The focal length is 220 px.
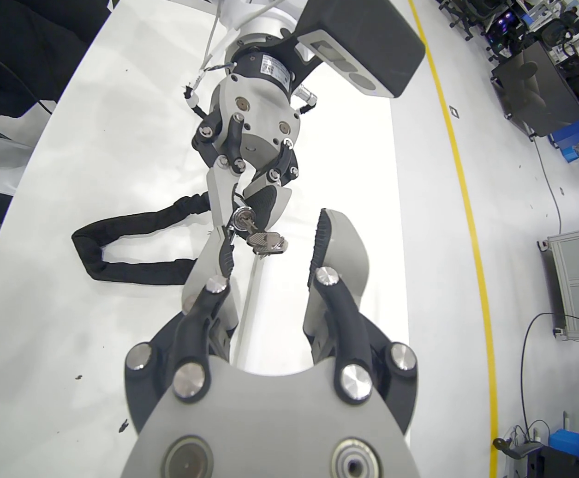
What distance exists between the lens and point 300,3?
0.181 metres

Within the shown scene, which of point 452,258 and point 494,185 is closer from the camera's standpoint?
point 452,258

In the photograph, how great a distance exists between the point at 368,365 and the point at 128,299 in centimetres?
29.7

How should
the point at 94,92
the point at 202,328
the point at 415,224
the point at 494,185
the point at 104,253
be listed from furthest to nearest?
1. the point at 494,185
2. the point at 415,224
3. the point at 94,92
4. the point at 104,253
5. the point at 202,328

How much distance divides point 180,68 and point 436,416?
1759 mm

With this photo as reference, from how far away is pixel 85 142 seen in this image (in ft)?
0.899

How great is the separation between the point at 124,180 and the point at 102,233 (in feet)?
0.270

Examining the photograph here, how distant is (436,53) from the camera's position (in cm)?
231.1

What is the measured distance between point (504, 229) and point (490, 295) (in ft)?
2.354

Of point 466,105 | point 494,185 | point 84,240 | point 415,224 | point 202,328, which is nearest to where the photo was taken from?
point 202,328

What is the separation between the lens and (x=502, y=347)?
59.80 inches

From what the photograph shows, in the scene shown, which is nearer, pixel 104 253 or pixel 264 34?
pixel 264 34

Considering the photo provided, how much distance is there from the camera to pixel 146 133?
306 mm

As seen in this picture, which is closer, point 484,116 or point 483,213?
point 483,213

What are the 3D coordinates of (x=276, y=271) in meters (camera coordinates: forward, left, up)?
(0.295, 0.021, -0.044)

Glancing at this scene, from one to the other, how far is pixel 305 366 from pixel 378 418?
0.266 metres

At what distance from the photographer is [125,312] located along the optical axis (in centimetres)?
25.6

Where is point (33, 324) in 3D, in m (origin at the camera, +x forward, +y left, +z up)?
(0.218, 0.287, -0.097)

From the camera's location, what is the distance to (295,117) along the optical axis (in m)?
0.202

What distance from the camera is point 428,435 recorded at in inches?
43.64

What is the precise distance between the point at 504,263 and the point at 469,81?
7.285ft

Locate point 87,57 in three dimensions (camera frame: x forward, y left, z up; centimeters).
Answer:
(29.6, 31.9, 28.8)

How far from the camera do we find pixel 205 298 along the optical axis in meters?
0.087
